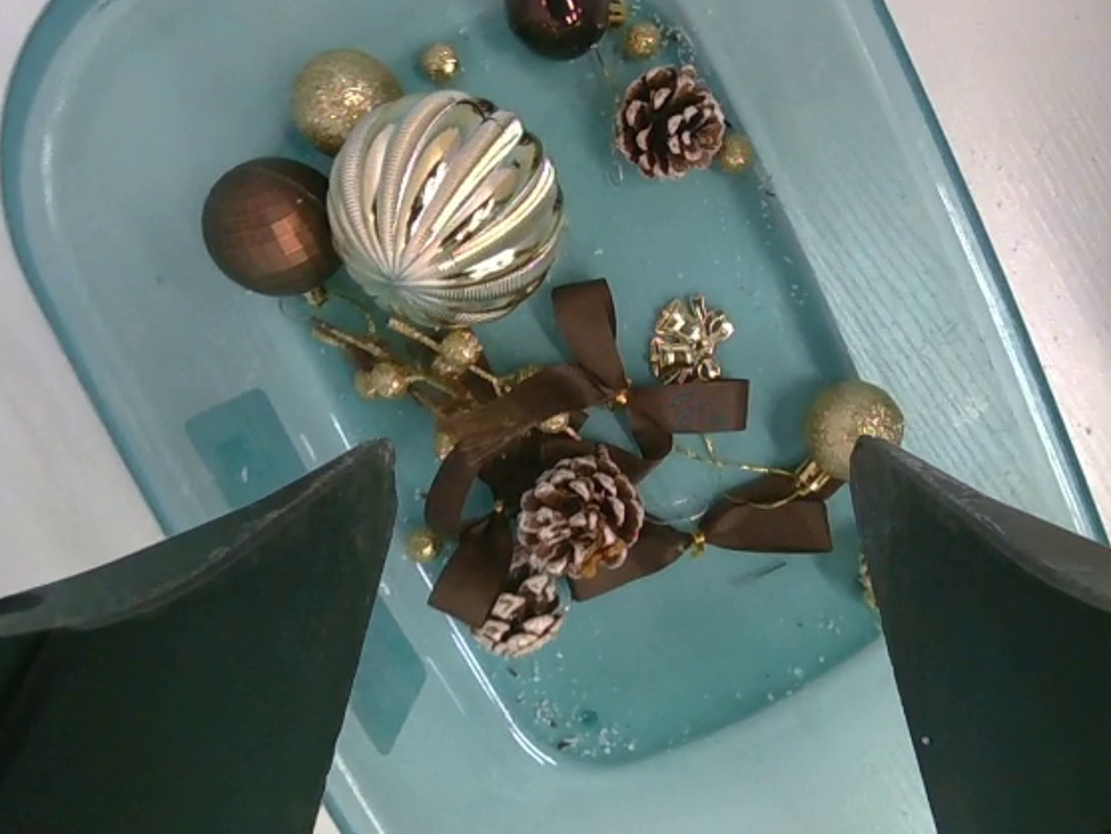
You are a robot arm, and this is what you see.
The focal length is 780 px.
- The gold glitter ball near (342, 84) remains still. In the picture, must the frosted pinecone near (581, 513) travel down or up to get to it?
1) down
2) up
- 2
- Is the frosted pinecone near (581, 513) too wide to fit between the fingers when they open to 9.3 centimetres?
1) Yes
2) No
- 2
- To bring the gold glitter ball near (342, 84) to the frosted pinecone near (581, 513), is the motion to the right or to the left in the image?
1) right
2) left
- 1
